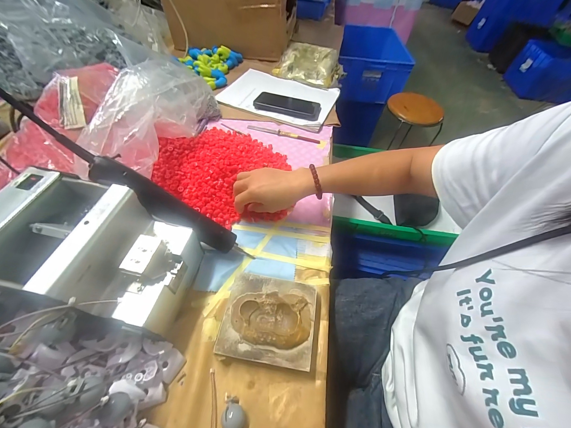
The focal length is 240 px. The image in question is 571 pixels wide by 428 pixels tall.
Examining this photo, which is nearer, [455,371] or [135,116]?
[455,371]

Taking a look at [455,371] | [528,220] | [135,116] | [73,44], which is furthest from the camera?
[73,44]

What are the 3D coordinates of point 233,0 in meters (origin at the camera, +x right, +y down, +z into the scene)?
(-0.173, -0.707, 0.795)

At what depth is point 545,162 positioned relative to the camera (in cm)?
19.6

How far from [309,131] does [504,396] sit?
1.789ft

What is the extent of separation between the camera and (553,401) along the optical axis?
0.167m

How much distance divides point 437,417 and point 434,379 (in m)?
0.035

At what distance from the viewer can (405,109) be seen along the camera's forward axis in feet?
4.340

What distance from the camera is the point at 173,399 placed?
0.272m

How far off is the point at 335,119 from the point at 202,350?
57.7cm

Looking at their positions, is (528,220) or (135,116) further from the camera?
(135,116)

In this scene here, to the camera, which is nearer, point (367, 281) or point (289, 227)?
point (289, 227)

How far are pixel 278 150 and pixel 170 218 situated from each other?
29.7 cm

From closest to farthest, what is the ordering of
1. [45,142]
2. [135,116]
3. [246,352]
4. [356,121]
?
[246,352]
[135,116]
[45,142]
[356,121]

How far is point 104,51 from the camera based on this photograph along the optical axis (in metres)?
0.669

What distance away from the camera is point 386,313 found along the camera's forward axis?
38.7 centimetres

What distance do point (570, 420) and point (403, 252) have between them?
724 mm

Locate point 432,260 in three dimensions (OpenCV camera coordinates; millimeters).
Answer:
(500, 159, 820)

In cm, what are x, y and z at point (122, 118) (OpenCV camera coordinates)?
(-25.3, -14.8, 37.3)

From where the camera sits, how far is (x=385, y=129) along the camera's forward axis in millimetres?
1693

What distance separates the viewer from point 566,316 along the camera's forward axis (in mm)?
172

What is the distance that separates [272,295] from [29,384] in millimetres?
237

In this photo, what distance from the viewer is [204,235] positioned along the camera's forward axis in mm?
340
